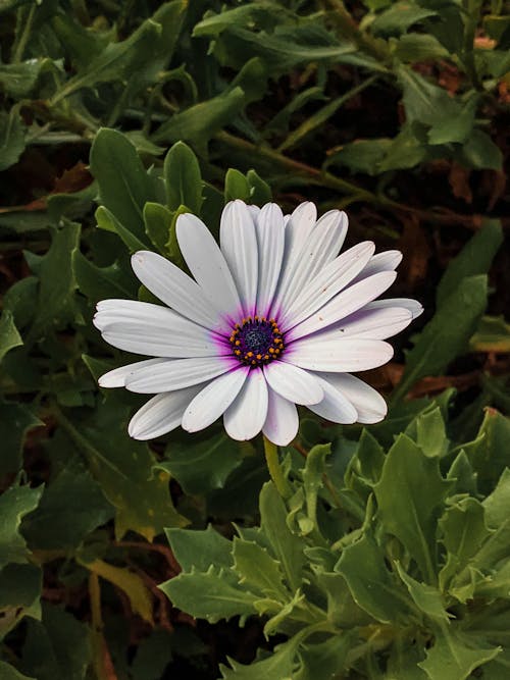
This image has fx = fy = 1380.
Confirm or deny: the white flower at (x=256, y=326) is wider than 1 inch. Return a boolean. true
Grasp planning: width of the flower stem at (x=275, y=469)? 0.1 inches
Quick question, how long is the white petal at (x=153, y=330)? 1.0 inches
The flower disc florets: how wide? 0.4 inches
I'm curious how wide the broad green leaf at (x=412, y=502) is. 0.6 inches
